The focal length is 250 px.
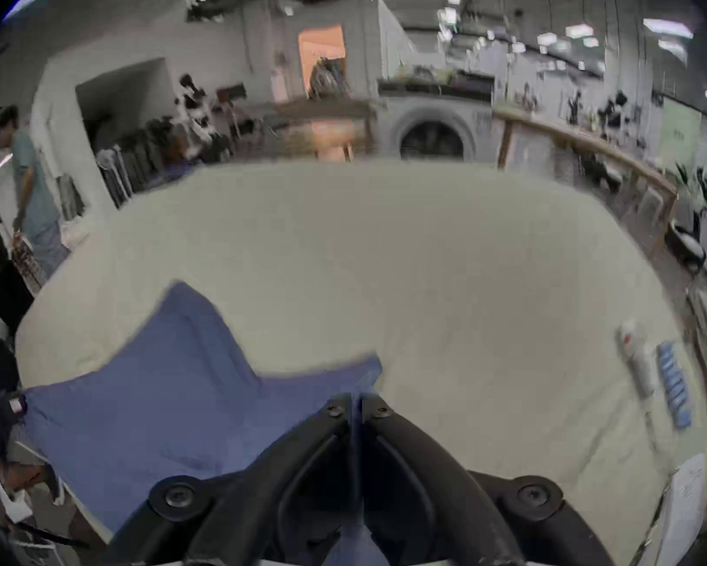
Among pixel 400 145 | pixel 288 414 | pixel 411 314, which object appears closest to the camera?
pixel 288 414

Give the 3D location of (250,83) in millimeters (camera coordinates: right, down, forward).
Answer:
(-2413, -4690, 4263)

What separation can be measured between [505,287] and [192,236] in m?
0.679

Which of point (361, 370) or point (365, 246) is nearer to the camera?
point (361, 370)

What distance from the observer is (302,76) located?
15.116ft

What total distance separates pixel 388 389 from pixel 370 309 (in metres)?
0.117

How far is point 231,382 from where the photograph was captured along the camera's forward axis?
0.269 m

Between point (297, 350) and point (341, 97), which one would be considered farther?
point (341, 97)

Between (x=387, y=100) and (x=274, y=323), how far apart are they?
4.083 ft

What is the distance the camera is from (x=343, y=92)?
123.7 centimetres

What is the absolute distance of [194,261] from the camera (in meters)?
0.455

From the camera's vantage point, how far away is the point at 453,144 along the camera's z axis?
44.50 inches

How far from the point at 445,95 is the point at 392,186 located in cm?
81.6

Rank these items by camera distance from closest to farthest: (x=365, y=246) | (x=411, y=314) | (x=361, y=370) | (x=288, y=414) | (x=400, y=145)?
(x=288, y=414) < (x=361, y=370) < (x=411, y=314) < (x=365, y=246) < (x=400, y=145)

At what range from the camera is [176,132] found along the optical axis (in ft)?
10.901

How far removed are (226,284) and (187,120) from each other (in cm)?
394.4

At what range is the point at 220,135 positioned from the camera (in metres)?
3.074

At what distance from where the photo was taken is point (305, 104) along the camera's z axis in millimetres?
1228

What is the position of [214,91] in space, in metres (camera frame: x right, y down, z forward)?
(-2.924, -4.036, 3.654)

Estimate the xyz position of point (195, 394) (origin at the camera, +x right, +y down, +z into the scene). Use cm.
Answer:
(-20.3, 14.2, 25.6)

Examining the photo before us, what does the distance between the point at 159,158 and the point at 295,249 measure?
532.2 cm

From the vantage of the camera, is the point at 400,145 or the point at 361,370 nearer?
the point at 361,370

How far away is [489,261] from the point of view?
390 millimetres
